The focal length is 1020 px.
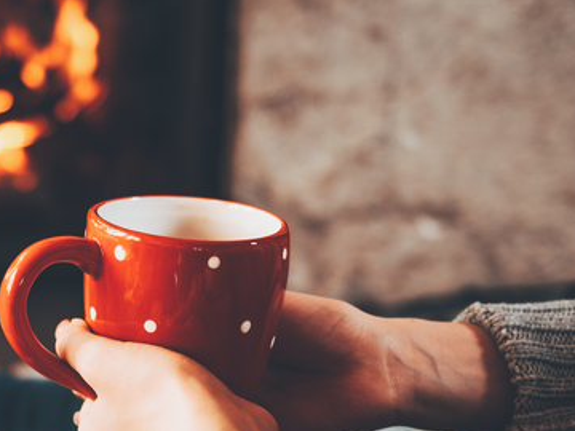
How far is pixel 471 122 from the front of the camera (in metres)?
1.59

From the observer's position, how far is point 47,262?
527 mm

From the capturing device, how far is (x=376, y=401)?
2.22 feet

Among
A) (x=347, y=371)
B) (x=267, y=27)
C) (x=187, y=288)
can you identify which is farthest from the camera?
(x=267, y=27)

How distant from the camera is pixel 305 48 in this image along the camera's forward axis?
1546 mm

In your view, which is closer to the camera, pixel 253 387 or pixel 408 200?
pixel 253 387

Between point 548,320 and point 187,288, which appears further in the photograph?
point 548,320

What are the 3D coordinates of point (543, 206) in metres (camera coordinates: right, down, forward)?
(0.37, -0.01, 1.64)

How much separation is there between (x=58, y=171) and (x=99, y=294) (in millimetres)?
1144

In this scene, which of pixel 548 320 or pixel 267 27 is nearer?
pixel 548 320

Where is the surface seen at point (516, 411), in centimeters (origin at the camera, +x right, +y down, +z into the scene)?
(14, 12, 67)

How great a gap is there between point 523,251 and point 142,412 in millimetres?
1208

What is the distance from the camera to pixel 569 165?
1636 mm

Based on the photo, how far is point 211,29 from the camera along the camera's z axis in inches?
62.6

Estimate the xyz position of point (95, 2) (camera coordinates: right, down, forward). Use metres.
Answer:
(-0.30, -0.33, 1.60)

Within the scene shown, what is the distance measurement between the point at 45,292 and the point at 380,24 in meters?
0.66

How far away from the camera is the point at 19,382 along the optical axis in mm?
986

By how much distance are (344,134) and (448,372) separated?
921 millimetres

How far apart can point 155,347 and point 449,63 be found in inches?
43.8

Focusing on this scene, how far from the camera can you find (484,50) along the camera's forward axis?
62.0 inches

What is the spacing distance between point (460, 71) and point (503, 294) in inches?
14.0

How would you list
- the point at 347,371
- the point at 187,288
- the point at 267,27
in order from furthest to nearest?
the point at 267,27
the point at 347,371
the point at 187,288

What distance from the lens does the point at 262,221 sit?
581mm
